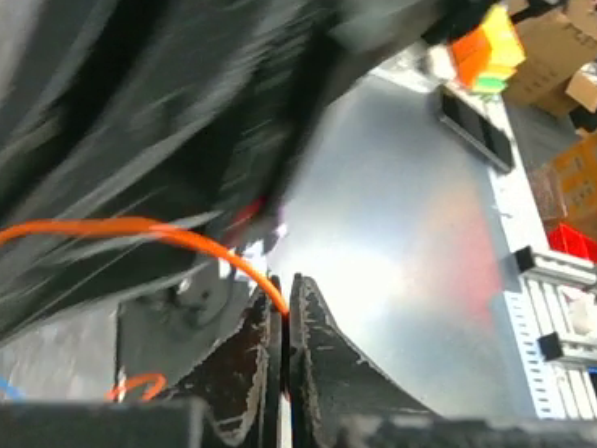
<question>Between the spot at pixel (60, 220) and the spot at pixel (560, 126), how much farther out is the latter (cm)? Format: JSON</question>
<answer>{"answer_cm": 289.1}</answer>
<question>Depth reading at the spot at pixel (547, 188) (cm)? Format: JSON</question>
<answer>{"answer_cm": 254.9}</answer>
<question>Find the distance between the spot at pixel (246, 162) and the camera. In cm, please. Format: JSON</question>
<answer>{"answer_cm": 15.9}</answer>
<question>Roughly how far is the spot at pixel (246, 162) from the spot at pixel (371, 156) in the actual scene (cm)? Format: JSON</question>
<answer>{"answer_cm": 57.9}</answer>
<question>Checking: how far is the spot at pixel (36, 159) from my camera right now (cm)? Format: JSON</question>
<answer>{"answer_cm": 13.9}</answer>
